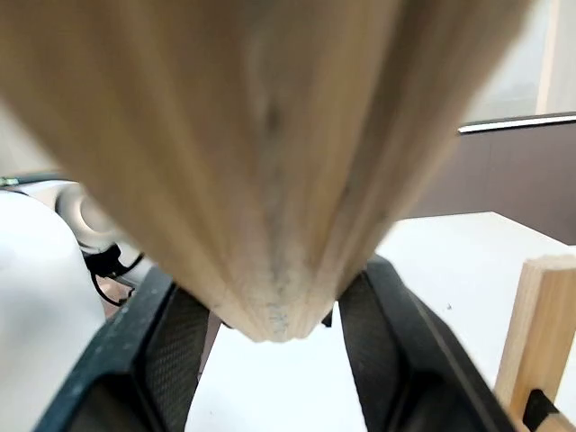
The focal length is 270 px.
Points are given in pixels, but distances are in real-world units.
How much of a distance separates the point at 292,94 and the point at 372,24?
0.01m

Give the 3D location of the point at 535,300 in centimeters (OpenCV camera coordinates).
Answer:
(16.5, 4.4, 17.8)

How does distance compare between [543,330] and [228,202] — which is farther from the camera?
[543,330]

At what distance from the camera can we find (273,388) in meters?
0.38

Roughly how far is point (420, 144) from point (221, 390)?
17.07 inches

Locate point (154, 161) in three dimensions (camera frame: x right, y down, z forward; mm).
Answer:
(-21, -11, 43)

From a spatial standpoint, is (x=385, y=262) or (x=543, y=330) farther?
(x=543, y=330)

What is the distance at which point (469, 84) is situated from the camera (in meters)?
0.04

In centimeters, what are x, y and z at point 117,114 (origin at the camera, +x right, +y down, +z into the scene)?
(-2.5, -1.8, 4.1)

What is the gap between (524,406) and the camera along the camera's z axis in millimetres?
193

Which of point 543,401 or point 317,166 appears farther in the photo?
point 543,401

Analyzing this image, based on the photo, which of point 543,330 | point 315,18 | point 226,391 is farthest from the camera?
point 226,391

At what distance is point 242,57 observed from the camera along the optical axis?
37 millimetres

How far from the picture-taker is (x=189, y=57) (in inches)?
1.49

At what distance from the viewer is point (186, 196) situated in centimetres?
4.6

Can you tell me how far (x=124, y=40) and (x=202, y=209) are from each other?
0.03 m

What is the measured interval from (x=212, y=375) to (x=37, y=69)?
0.45 metres

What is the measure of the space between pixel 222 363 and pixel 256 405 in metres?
0.10

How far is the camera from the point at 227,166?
1.71 inches

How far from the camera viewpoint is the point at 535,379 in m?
0.19

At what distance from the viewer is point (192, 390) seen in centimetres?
8.0

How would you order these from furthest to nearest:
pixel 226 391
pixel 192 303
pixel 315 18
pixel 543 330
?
1. pixel 226 391
2. pixel 543 330
3. pixel 192 303
4. pixel 315 18
